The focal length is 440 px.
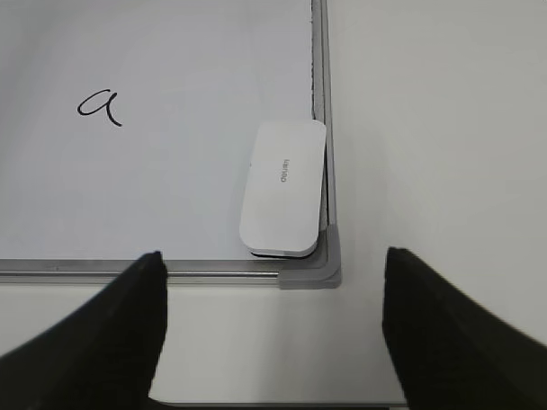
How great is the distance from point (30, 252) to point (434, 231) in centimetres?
31.7

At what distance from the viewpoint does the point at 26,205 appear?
1.260 ft

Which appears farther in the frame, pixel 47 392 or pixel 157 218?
pixel 157 218

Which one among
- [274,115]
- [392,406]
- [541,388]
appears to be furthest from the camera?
[274,115]

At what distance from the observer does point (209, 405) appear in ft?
0.957

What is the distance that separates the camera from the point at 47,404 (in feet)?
0.202

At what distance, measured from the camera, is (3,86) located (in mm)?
478

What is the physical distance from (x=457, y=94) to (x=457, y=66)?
0.040 meters

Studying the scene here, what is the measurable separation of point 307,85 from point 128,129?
17.8 cm

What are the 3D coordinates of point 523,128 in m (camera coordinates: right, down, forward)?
(0.218, -0.067, 0.384)

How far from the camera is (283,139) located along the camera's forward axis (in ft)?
1.253

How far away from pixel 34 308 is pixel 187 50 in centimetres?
30.0

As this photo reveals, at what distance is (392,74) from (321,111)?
9.2 cm

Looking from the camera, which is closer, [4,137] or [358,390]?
[358,390]

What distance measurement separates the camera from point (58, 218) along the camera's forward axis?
1.223 feet

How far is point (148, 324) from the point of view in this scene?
0.347 ft

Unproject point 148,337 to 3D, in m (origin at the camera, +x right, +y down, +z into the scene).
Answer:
(-0.029, 0.031, 0.106)

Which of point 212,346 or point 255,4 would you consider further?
point 255,4

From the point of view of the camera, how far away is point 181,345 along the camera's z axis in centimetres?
31.2

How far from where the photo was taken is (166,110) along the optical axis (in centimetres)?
43.3

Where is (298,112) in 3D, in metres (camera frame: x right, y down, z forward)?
(0.023, -0.086, 0.407)

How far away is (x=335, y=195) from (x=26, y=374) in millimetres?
305

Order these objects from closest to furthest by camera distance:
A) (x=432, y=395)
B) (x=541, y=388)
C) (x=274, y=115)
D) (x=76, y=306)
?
(x=541, y=388) → (x=432, y=395) → (x=76, y=306) → (x=274, y=115)
